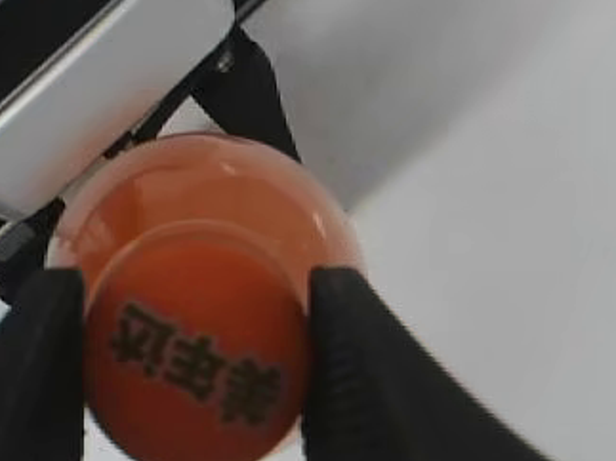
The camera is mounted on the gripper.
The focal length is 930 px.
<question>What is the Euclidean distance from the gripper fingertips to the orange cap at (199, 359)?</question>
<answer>0.011 m.</answer>
